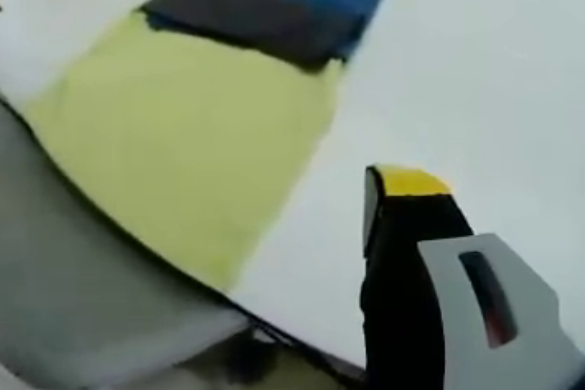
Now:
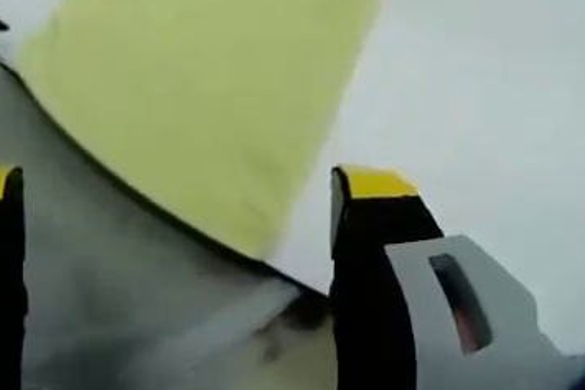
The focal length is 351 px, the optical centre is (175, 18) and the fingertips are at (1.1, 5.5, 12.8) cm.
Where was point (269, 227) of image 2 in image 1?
[229, 271]
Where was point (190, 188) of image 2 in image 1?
[171, 237]
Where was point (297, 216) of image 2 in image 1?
[248, 268]
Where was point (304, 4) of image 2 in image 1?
[278, 111]
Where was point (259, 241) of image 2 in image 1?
[221, 278]
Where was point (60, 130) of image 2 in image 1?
[61, 177]
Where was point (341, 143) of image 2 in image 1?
[287, 224]
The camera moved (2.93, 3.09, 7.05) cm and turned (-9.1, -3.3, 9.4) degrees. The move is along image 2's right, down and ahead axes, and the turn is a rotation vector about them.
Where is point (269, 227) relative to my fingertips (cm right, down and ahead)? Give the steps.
Same point in image 1: (229, 271)
Lens distortion: too large to triangulate
Depth ≈ 16.0 cm
Right of the camera ≈ 5.1 cm
Down from the camera ≈ 11.3 cm
Offset = (right, down, depth) − fingertips = (5.1, 11.3, 16.0) − (1.1, 5.5, 12.8) = (4.0, 5.8, 3.2) cm
Would closing now pinch that exact spot? no
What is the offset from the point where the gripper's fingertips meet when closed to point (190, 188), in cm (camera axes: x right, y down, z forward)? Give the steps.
Same point in image 1: (171, 237)
Lens distortion: too large to triangulate
Depth ≈ 20.2 cm
Right of the camera ≈ 0.9 cm
Down from the camera ≈ 10.7 cm
Offset = (right, down, depth) − fingertips = (0.9, 10.7, 20.2) − (1.1, 5.5, 12.8) = (-0.2, 5.2, 7.4) cm
Would closing now pinch that exact spot? no
